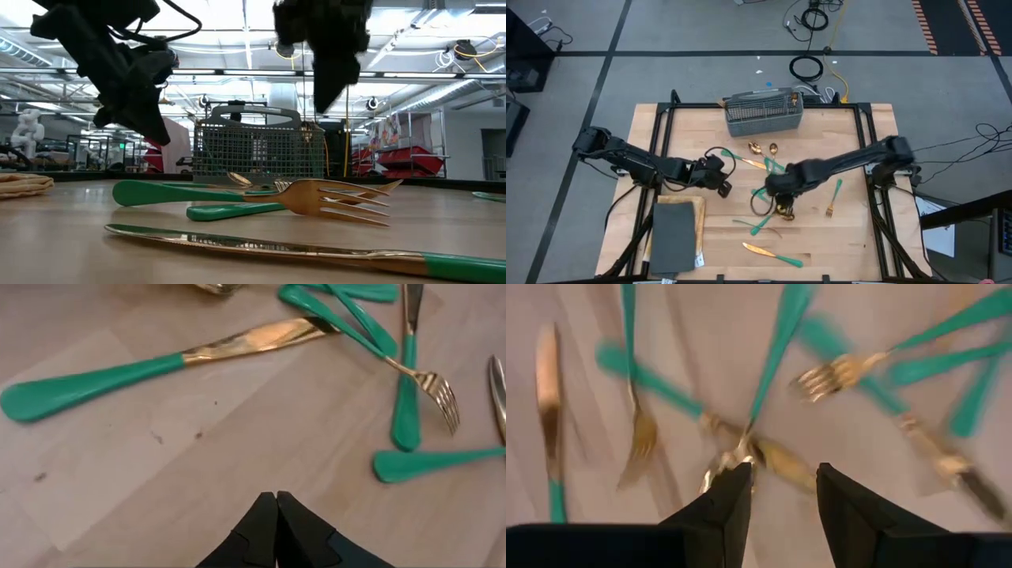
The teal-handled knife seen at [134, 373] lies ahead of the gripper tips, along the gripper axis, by 80 millimeters.
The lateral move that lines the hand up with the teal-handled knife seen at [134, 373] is 75 millimeters to the left.
